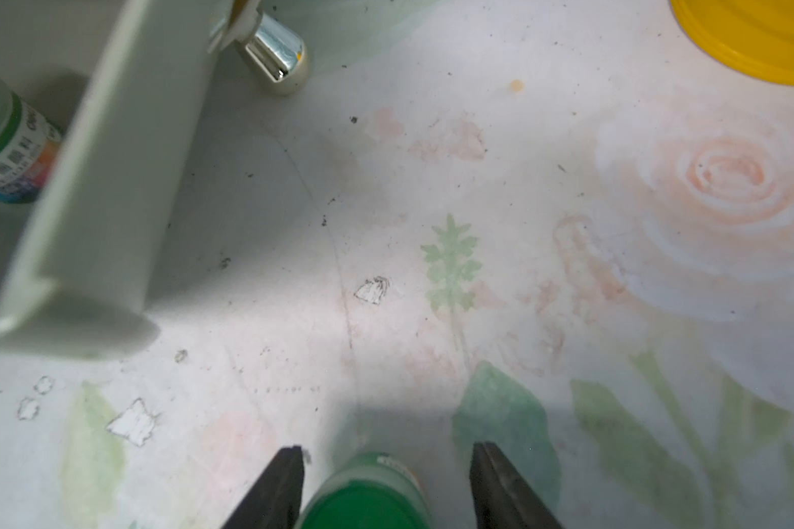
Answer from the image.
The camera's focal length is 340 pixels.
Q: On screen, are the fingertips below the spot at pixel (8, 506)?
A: No.
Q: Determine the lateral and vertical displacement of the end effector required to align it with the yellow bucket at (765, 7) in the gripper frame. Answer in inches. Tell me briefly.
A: You'd move 5.7 in to the right and 4.4 in up.
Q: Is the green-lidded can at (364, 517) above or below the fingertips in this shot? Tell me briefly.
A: The green-lidded can at (364, 517) appears below the fingertips in the shot.
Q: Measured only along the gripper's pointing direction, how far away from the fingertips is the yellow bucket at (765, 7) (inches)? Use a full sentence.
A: Only counting the approach direction, the yellow bucket at (765, 7) is forward of the fingertip plane by 3.7 in.
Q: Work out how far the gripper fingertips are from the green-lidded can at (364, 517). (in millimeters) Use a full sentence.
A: The green-lidded can at (364, 517) lies roughly 21 mm from the fingertips.
